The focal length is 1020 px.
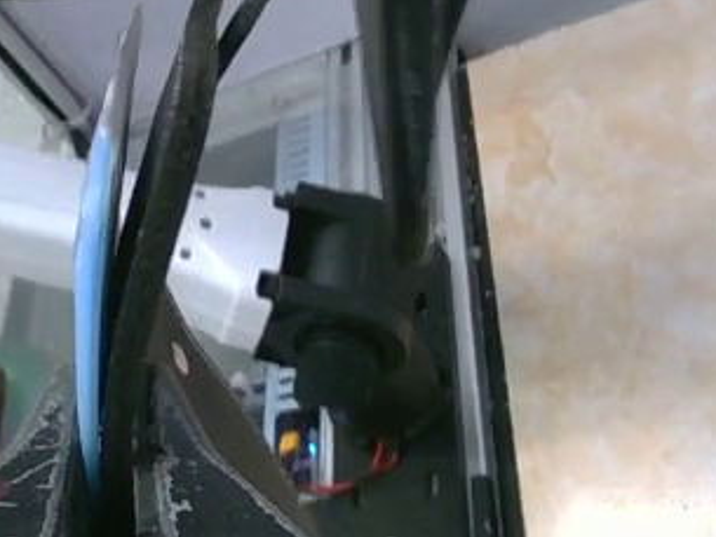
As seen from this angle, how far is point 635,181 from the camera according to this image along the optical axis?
0.606 m

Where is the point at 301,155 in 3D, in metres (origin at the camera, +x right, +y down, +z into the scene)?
(-0.043, -0.081, 0.732)

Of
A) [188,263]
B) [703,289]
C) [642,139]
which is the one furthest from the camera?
[642,139]

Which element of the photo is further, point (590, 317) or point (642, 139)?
point (642, 139)

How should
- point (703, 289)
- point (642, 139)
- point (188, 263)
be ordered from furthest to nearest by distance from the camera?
point (642, 139) > point (703, 289) > point (188, 263)

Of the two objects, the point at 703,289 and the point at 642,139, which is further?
the point at 642,139

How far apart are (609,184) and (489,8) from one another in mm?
207

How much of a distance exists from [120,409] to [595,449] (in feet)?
1.460

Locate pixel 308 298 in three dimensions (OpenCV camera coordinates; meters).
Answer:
(-0.024, 0.013, 0.455)

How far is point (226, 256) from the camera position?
1.518ft

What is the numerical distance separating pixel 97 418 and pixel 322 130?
0.640 m

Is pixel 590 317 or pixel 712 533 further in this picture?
pixel 590 317

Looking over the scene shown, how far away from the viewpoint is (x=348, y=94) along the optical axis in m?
0.746

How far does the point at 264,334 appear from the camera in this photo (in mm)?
469

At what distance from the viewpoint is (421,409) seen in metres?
0.545

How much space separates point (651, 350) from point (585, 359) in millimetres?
31

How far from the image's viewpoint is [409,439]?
0.557 metres

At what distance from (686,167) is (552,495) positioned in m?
0.200

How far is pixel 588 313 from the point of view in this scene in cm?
57.0

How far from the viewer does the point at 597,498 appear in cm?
51.1

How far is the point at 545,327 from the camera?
0.575 metres

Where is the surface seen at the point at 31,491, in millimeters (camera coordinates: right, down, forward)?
(-30, 21, 91)

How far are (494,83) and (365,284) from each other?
0.875 ft
